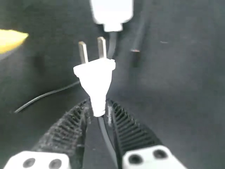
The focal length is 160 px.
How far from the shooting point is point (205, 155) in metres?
0.18

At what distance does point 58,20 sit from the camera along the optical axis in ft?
0.49

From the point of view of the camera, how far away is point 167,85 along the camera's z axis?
0.16 meters

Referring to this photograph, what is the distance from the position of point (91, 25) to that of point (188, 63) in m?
0.10

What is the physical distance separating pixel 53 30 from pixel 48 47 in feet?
0.06

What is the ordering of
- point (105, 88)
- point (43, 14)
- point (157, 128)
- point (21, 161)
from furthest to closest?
point (157, 128)
point (43, 14)
point (105, 88)
point (21, 161)

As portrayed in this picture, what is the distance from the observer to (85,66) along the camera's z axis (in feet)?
0.38

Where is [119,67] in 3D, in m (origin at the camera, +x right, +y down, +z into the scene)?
(0.009, -0.015, 0.157)

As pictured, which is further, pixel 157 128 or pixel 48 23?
pixel 157 128

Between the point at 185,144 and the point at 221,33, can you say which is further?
the point at 185,144

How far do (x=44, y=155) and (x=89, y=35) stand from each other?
4.37 inches

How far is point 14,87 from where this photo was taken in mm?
159

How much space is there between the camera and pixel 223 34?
0.15 meters

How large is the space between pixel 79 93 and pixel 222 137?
161 millimetres

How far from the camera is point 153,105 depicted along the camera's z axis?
16.5 centimetres

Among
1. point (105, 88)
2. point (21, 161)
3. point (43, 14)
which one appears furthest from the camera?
point (43, 14)

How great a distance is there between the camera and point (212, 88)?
16.3 cm

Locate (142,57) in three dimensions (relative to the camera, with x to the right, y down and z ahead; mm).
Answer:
(31, -24, 156)

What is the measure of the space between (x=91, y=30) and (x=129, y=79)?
6.0 centimetres

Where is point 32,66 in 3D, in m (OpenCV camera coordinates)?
(-0.076, -0.015, 0.156)

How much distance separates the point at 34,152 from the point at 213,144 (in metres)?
0.18

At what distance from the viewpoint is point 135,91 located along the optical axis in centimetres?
16.2

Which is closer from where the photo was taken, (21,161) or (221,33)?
(21,161)
